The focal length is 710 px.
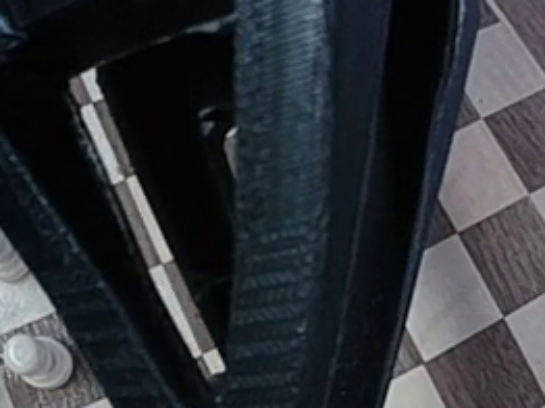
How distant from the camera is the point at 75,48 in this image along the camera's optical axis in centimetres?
8.1

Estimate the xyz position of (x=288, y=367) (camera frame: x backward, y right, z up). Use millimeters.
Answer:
(-72, 2, -17)

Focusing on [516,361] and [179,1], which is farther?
[516,361]

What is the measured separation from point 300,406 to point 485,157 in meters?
0.175

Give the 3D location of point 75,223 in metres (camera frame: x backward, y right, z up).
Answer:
(-0.081, -0.023, -0.002)

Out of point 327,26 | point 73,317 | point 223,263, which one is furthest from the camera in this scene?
point 223,263

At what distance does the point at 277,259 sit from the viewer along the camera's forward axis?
70mm

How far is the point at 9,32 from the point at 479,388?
0.176 m

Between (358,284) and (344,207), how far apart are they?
3.3 centimetres

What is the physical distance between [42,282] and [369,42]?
0.156ft

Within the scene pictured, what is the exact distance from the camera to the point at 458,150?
230 mm

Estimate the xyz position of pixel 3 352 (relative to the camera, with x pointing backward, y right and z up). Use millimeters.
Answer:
(-196, -79, -44)

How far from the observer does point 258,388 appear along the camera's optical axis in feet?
0.241

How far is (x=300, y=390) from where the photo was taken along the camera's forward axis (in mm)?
72

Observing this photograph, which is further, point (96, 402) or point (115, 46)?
point (96, 402)

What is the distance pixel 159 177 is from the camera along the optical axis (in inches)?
4.43

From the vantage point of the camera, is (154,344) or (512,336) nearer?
(154,344)

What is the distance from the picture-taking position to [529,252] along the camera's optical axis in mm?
219

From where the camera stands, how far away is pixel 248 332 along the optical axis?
7.3 centimetres

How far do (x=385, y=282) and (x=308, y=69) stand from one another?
0.145 feet

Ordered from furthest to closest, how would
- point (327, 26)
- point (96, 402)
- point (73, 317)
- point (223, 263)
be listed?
point (96, 402) > point (223, 263) > point (73, 317) > point (327, 26)

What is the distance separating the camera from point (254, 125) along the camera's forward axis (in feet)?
0.219
